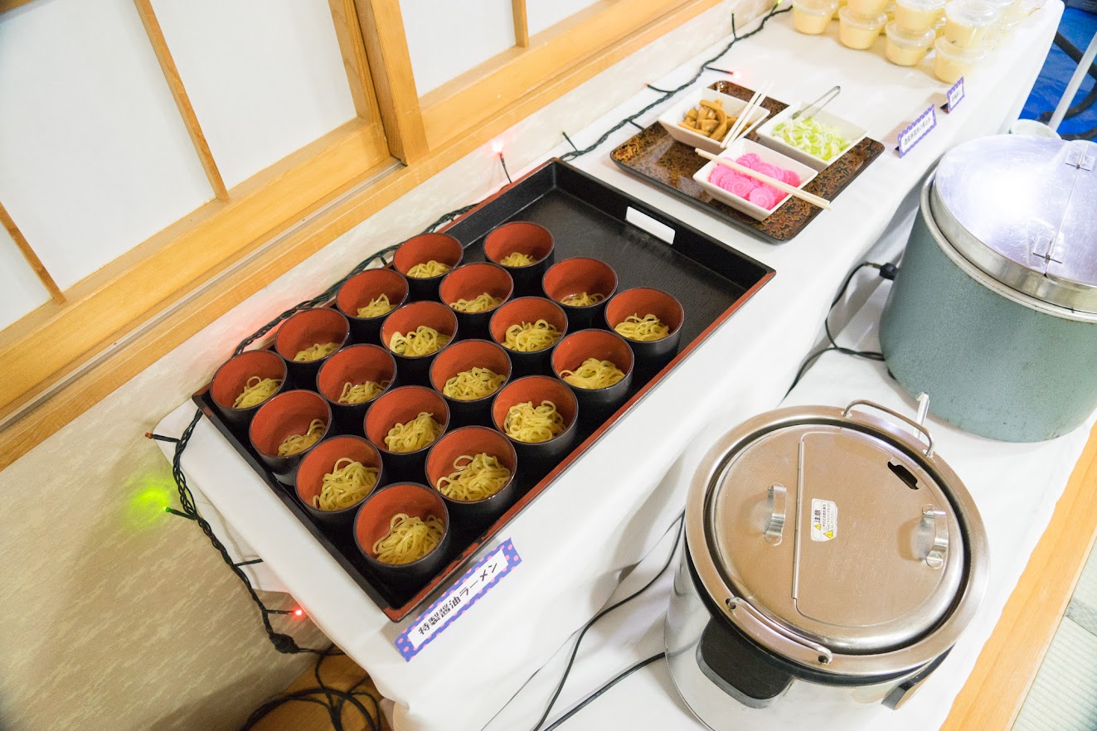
Figure out whether the point at <1024, 190> or the purple bordered label card @ <458, 598> is nearer the camera. Answer in a sentence.
Between the purple bordered label card @ <458, 598> and the point at <1024, 190>, the lens is nearest to the purple bordered label card @ <458, 598>.
Could you tell me how far apart the black serving tray @ <576, 234> and the stainless steel rice cooker @ <819, 563> really are? Answer in a sentence.
The stainless steel rice cooker @ <819, 563> lies at a distance from the black serving tray @ <576, 234> of about 593 mm.
The point at <612, 404> farther than the stainless steel rice cooker @ <819, 563> by? Answer in a sentence.
The camera's distance to the point at <612, 404> is greater than its distance to the stainless steel rice cooker @ <819, 563> by 134 mm.
